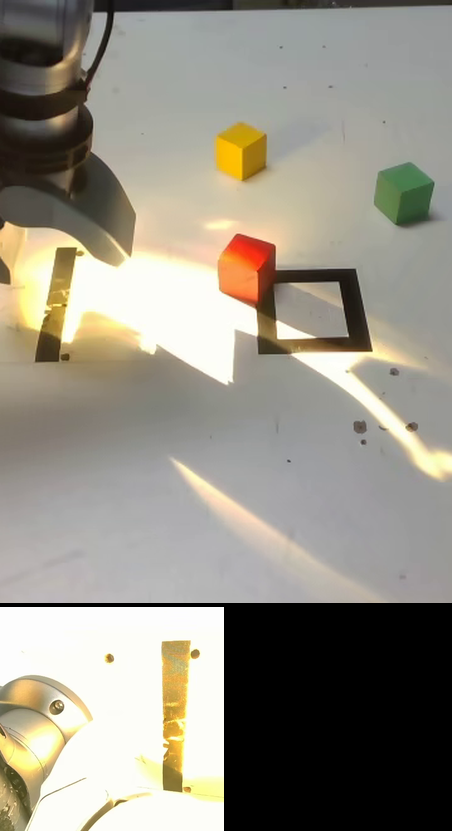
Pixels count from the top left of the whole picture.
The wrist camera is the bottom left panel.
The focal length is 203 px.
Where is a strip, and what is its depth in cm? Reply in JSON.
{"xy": [175, 715], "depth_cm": 17.3}
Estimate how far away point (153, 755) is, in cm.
20.1
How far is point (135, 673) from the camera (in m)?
0.161
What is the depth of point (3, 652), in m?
0.179
